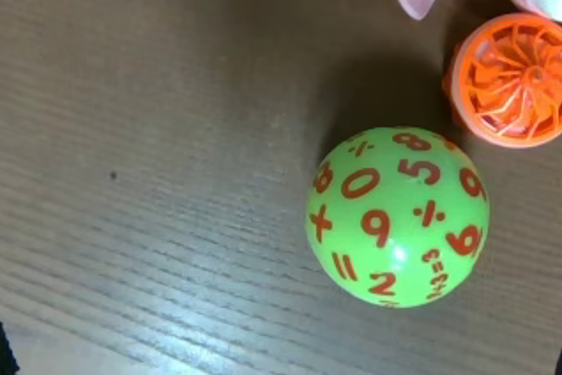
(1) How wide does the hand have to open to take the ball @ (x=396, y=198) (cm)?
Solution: 6.0 centimeters
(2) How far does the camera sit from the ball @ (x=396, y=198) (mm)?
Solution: 183 millimeters
